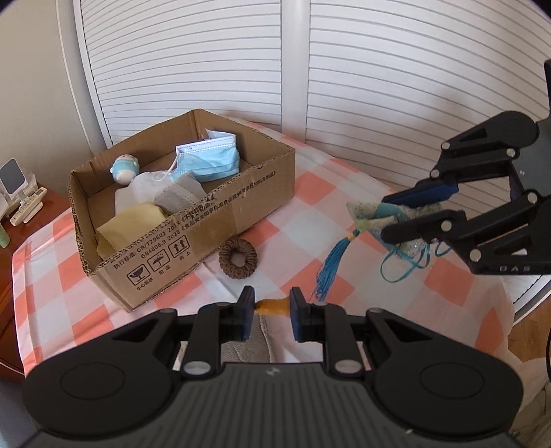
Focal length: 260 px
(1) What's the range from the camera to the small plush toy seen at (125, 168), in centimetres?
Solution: Approximately 33.1 cm.
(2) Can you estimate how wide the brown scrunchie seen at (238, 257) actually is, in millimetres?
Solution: 43 mm or so.
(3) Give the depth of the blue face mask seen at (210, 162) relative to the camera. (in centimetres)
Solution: Approximately 33.4 cm.
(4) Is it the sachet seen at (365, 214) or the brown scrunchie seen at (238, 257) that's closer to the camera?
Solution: Pretty sure it's the sachet.
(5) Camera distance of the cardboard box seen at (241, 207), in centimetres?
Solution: The depth is 27.1 cm.
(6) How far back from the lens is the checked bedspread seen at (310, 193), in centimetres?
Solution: Depth: 35.0 cm.
